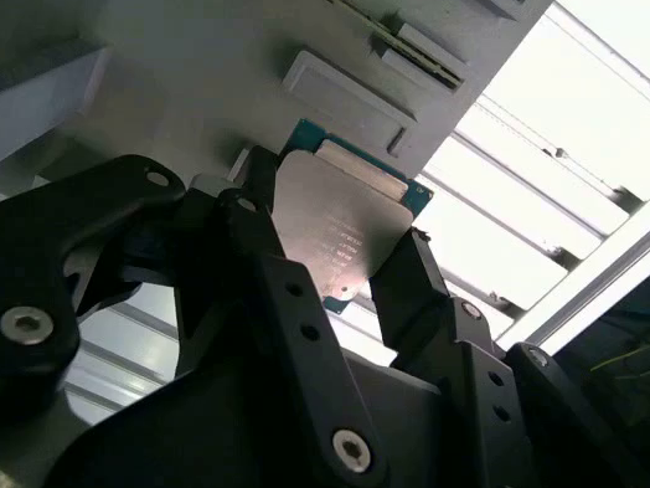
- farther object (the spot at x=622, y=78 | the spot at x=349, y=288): the spot at x=622, y=78
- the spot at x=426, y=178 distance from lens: 9 inches
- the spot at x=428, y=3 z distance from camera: 8 inches
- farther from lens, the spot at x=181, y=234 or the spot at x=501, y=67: the spot at x=501, y=67
